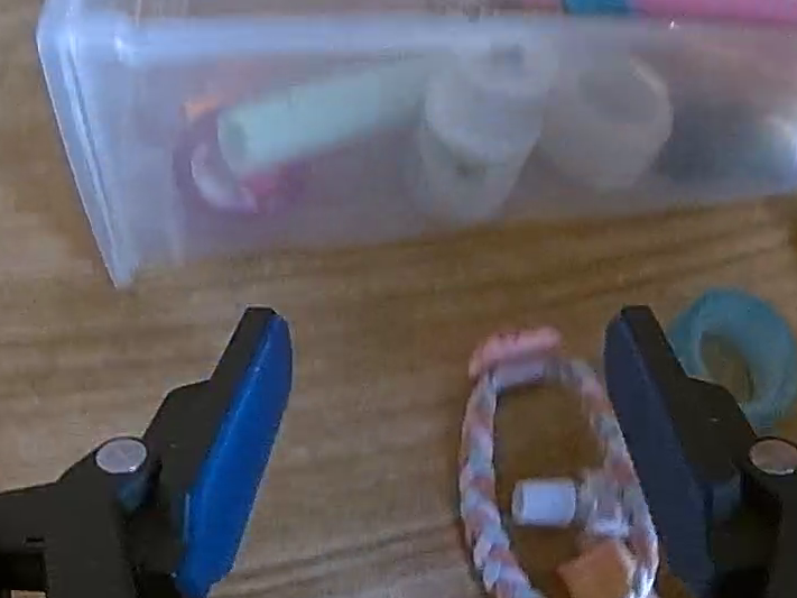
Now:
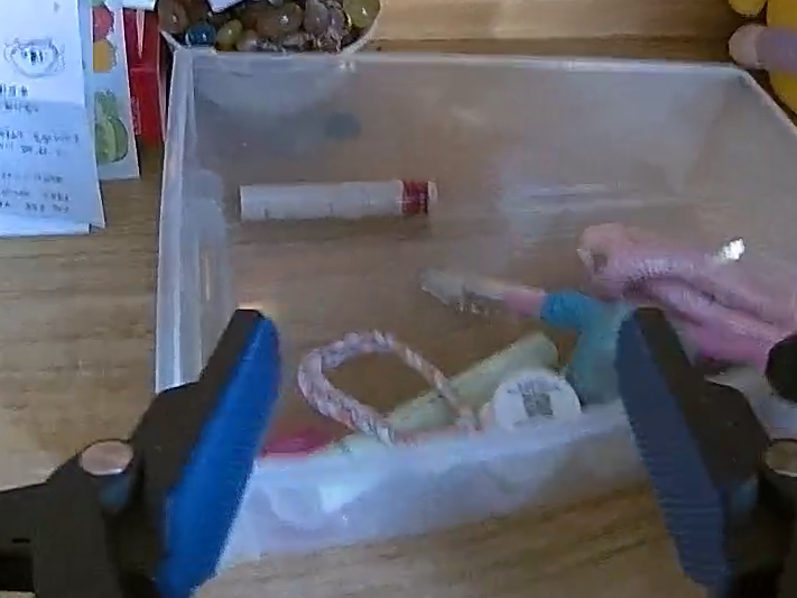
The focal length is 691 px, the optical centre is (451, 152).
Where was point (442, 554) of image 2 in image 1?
[402, 272]
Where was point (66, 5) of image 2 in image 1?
out of view
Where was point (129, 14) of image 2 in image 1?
out of view
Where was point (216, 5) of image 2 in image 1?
out of view
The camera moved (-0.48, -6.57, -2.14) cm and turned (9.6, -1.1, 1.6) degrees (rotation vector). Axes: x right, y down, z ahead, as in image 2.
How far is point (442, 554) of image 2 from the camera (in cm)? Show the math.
Match in image 1: (402, 272)
Lens distortion: too large to triangulate
Depth by eye ≈ 18.8 cm
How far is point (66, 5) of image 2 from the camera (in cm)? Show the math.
Match in image 1: out of view, so can't triangulate
Depth by eye ≈ 18.2 cm
